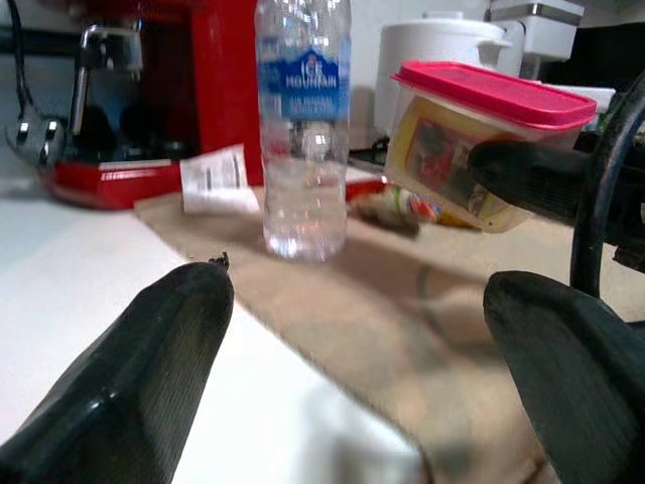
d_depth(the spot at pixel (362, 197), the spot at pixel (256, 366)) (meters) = 0.199
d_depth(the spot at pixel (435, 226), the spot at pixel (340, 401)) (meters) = 0.208
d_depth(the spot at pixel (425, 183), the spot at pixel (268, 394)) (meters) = 0.065
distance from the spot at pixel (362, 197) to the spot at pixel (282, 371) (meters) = 0.232
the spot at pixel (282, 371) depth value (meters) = 0.183
